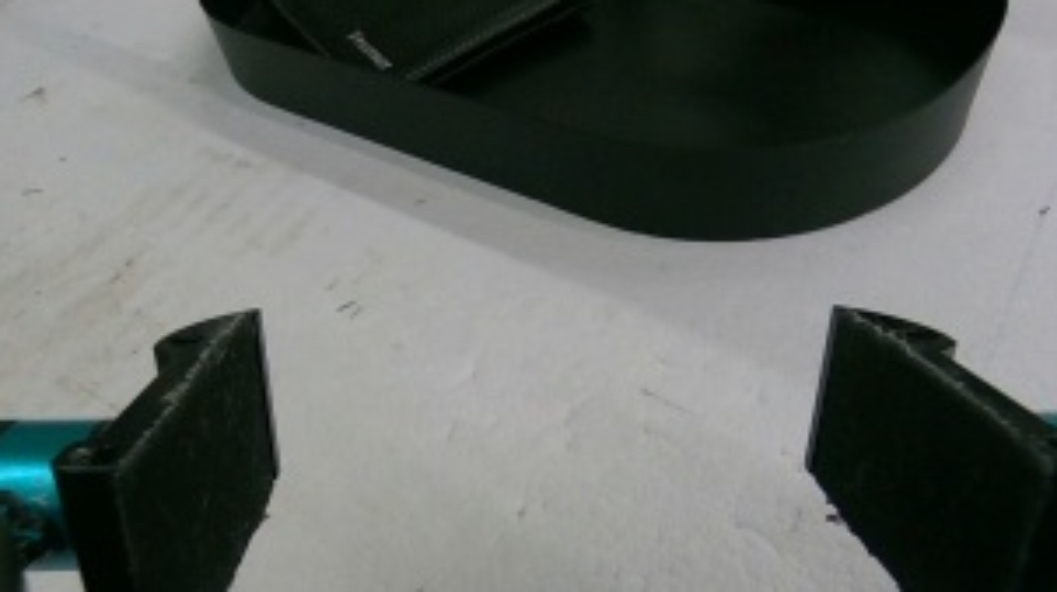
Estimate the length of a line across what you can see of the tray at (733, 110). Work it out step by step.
Physical span: about 22.2 cm
Opposite edges: (281, 108), (967, 108)
Span in the image = 967 - 281 = 686 px
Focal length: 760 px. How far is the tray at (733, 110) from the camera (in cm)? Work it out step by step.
Distance from the camera = focal length * physical span / span in the image = 760 * 22.2 / 686 = 24.6 cm
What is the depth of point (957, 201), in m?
0.207
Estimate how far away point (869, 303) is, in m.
0.190
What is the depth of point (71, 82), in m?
0.331
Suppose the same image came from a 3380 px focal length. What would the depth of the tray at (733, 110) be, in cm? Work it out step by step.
Distance from the camera = focal length * physical span / span in the image = 3380 * 22.2 / 686 = 109.4 cm
